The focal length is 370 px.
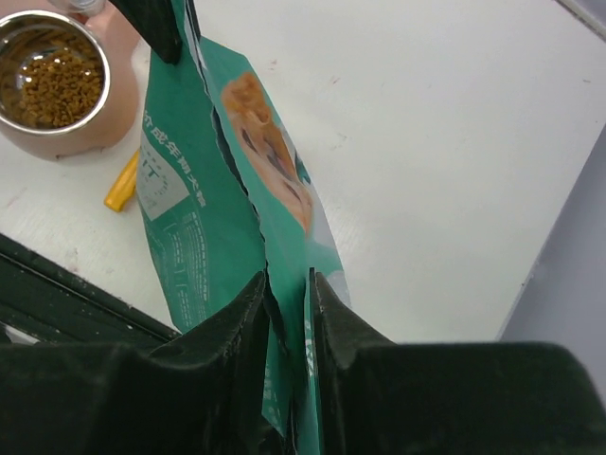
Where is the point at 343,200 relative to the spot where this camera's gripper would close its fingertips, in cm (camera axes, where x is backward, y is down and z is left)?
(-35.2, -5.9, -5.6)

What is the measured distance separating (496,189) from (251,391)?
1.820ft

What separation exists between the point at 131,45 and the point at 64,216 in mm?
220

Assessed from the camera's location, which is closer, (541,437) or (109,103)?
(541,437)

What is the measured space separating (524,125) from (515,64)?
3.63 inches

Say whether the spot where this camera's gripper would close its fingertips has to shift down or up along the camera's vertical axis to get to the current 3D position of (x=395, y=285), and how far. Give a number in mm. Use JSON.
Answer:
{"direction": "down", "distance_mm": 58}

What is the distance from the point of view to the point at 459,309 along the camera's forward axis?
1.743 feet

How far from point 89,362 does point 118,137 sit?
47.7cm

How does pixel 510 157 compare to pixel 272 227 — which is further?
pixel 510 157

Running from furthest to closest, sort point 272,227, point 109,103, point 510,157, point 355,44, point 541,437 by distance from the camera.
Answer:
point 510,157
point 355,44
point 109,103
point 272,227
point 541,437

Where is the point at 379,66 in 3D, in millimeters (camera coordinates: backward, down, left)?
(-514, -226, -102)

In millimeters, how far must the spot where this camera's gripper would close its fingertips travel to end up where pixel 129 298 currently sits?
370

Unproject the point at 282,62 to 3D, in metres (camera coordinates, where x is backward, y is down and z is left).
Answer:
(-0.489, -0.221, 0.030)

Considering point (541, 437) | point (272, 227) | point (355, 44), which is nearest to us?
point (541, 437)

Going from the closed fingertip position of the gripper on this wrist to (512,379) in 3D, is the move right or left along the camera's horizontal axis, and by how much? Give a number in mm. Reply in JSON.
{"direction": "right", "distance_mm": 24}

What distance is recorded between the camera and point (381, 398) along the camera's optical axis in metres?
0.031

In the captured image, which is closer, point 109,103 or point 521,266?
point 109,103

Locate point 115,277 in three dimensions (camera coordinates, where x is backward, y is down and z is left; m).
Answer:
(-0.446, 0.057, 0.230)

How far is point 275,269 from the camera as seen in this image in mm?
135

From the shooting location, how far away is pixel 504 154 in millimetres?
548

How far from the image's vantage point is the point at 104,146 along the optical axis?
1.458ft

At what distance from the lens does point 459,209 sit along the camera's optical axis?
533 millimetres

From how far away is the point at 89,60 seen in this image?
42.5 centimetres

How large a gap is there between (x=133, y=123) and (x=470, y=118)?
0.461 m

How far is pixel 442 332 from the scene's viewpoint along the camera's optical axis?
525mm

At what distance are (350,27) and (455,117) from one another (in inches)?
7.69

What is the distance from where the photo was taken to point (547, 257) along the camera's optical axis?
574mm
